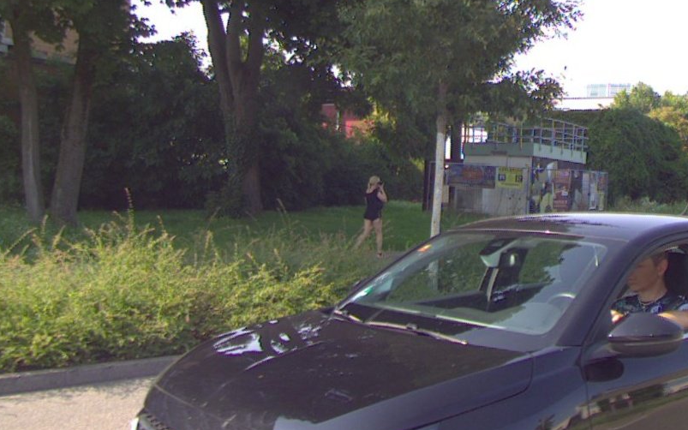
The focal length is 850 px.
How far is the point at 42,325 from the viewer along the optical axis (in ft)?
22.7

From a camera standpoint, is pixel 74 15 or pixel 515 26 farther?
pixel 74 15

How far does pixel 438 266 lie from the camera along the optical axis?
4363mm

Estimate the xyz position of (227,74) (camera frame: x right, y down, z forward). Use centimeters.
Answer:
(-303, -357, 2259)

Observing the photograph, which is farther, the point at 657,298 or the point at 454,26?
the point at 454,26

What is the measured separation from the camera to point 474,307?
4.63 meters

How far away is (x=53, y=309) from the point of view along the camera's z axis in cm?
732

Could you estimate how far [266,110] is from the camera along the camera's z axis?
29.3 m

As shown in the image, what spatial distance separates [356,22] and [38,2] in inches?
204

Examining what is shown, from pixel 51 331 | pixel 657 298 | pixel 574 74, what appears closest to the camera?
pixel 657 298

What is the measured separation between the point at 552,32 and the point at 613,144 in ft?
121

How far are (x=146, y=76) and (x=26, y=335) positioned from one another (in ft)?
63.1

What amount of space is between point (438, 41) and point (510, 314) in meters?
5.61

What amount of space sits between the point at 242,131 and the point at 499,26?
43.8 feet

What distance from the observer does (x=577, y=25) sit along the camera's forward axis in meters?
10.7

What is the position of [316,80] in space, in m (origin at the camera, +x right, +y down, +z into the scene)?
(-0.51, -2.58, 16.96)

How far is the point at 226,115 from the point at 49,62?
8.67 meters

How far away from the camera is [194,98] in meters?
25.6

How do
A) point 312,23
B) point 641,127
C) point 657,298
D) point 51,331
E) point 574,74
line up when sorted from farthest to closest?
point 641,127 > point 312,23 > point 574,74 > point 51,331 > point 657,298

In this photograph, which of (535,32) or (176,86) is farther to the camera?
(176,86)

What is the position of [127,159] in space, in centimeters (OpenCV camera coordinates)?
(-660, -162, 2646)

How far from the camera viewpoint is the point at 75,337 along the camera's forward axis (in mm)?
7133

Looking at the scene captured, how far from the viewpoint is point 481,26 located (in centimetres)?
956
